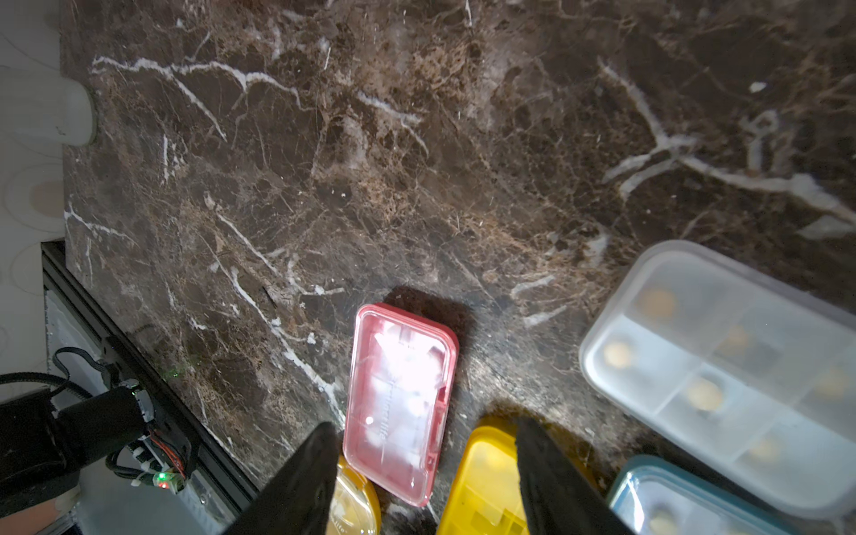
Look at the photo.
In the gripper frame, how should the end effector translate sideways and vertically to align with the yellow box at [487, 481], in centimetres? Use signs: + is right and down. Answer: [3.2, 8.5]
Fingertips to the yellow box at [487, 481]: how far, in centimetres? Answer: 9.8
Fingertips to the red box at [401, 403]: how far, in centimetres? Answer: 9.0
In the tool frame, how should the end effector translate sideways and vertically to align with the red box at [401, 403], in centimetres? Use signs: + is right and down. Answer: [-1.7, 6.1]
